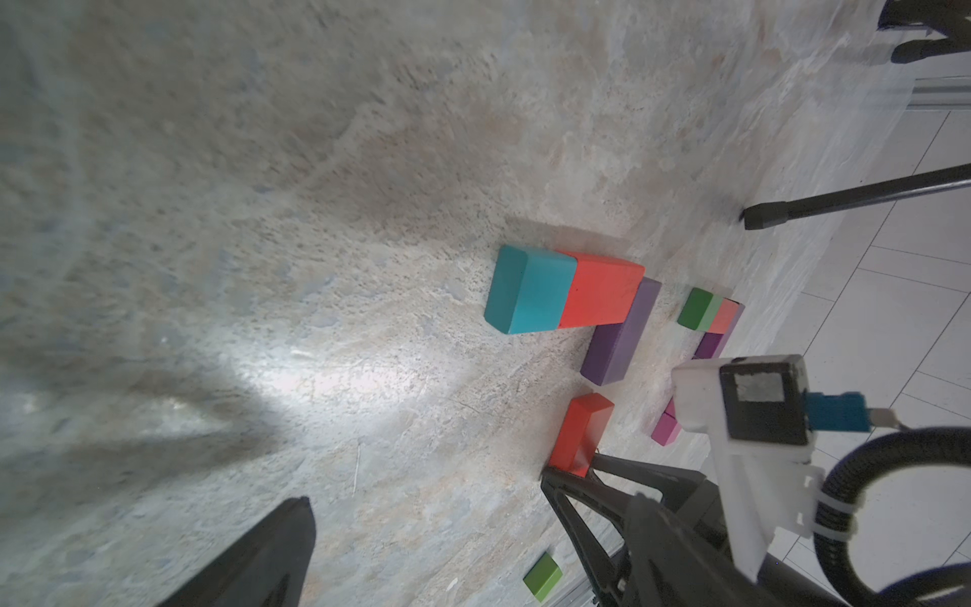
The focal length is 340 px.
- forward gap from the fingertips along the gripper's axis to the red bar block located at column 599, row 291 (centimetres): 7.9
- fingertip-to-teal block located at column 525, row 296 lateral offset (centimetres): 1.9 right
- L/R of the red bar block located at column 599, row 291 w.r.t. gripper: right
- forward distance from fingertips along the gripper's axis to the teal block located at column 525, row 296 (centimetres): 5.2
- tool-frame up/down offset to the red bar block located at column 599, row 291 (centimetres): 2.9 up
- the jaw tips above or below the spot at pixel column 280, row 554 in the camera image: above
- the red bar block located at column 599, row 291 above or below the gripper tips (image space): above
